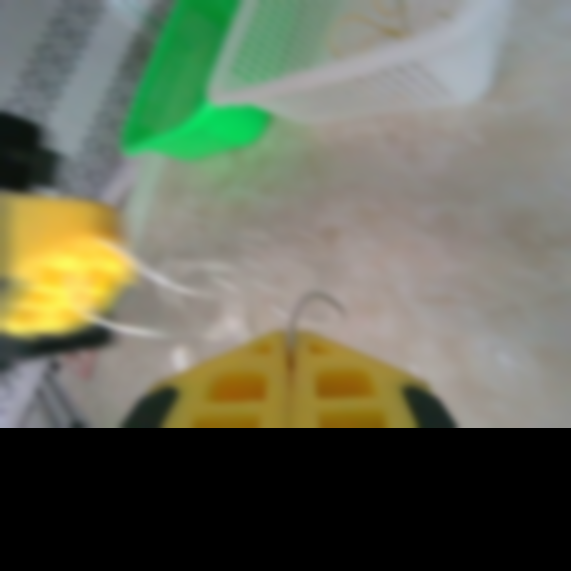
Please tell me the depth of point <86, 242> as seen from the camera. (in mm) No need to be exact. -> 128 millimetres
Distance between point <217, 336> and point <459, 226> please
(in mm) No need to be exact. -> 254 millimetres
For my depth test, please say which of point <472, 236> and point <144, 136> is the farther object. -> point <144, 136>
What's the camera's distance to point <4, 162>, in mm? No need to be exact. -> 182 millimetres
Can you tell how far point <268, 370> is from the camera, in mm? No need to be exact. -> 70 millimetres
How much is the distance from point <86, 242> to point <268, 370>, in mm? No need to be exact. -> 94 millimetres
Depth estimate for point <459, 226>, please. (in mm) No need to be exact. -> 236 millimetres
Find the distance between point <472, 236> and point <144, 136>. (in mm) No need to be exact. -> 475 millimetres
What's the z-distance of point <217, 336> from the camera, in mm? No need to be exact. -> 361 millimetres
